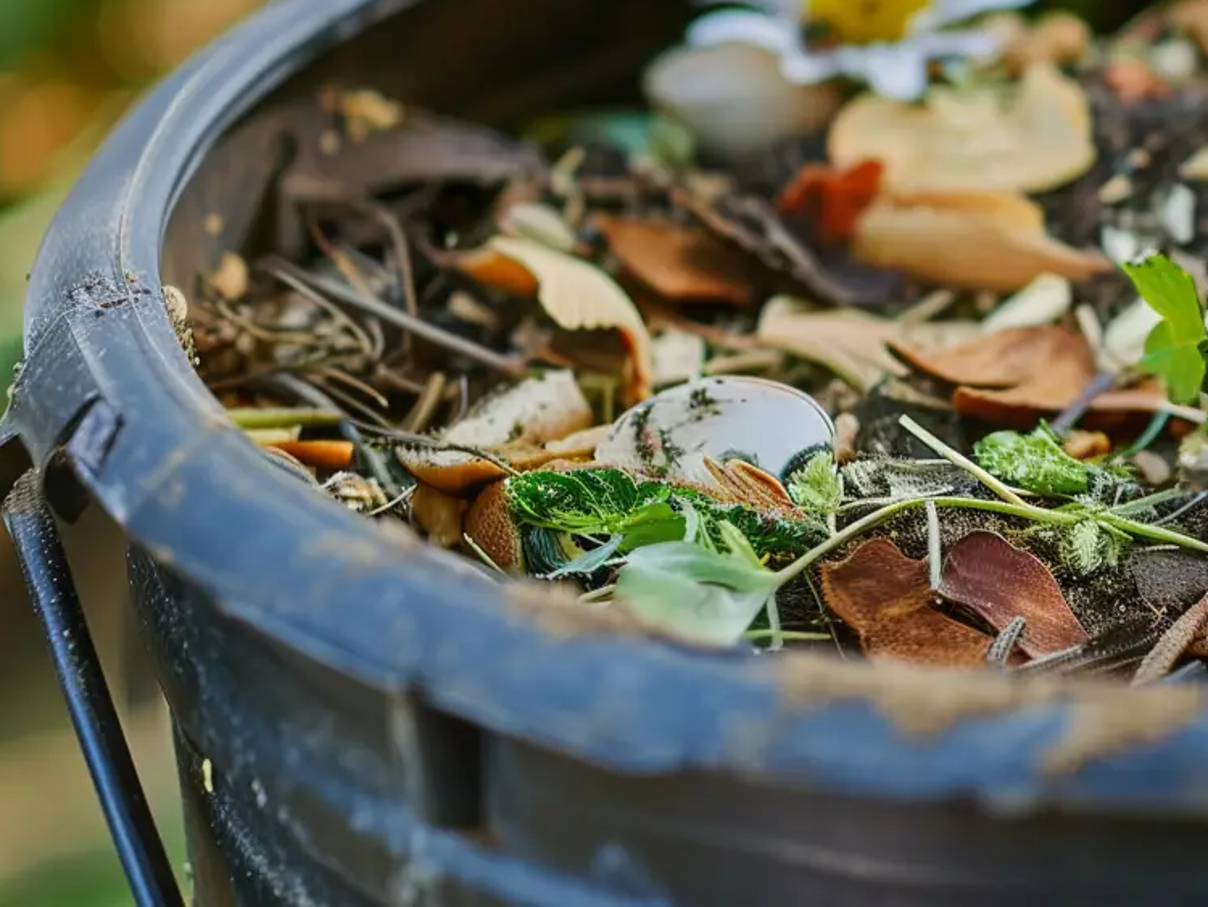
Please tell me the depth of the brown leaf fragment seen at 1030,379 as seen from the camera. 46.8 centimetres.
Is the separation between the red vegetable scrap seen at 897,609 and the camera under 70 centimetres? Yes.
distance camera the thin stick seen at 416,324 47.8 centimetres.
How far away does the spot at 290,331 sit from the point where this was shot? 47.2 centimetres.
Can you tell me whether the spot at 649,517 or the spot at 819,16 is closer to the camera? The spot at 649,517.
Could you estimate how far the spot at 160,488 is from the camera? 36.7 centimetres.
